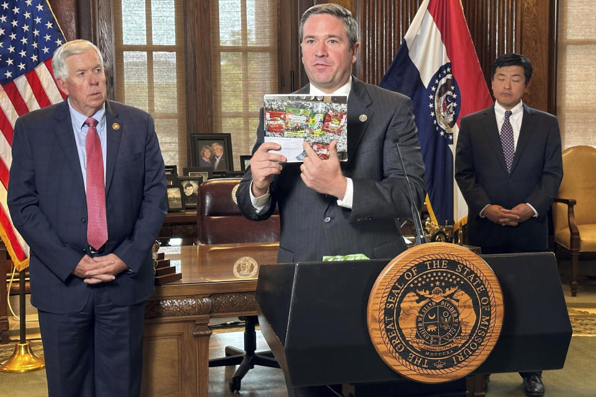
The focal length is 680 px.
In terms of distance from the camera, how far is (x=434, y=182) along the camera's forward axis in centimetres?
457

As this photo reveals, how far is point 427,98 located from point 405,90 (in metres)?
0.15

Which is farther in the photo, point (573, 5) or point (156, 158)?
point (573, 5)

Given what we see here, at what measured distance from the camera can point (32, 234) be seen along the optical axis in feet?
7.71

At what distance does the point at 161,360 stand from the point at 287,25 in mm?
4159

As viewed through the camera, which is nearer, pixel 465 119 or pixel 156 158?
pixel 156 158

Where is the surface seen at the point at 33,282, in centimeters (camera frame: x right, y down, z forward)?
(-93, 30, 241)

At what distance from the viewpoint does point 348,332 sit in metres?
0.99

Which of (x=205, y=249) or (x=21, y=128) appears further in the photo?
(x=205, y=249)

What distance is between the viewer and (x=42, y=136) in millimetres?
2404

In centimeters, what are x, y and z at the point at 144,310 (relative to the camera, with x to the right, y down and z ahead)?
(-57, 41, 252)

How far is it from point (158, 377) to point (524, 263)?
1968 millimetres

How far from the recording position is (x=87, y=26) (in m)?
5.76

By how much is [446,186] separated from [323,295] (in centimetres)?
370

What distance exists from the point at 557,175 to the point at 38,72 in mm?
3004

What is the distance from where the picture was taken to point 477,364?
100cm

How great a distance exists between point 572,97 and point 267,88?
2.84 metres

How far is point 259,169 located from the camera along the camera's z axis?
146 centimetres

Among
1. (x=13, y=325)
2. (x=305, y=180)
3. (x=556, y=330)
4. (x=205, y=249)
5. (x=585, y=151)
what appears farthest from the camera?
(x=585, y=151)

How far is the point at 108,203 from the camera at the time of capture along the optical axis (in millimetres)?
2410

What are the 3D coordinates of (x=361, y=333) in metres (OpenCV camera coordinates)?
(0.09, 0.20, 1.00)

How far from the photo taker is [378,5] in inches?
234

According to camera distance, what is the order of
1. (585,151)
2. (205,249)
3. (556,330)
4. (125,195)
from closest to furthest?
(556,330)
(125,195)
(205,249)
(585,151)
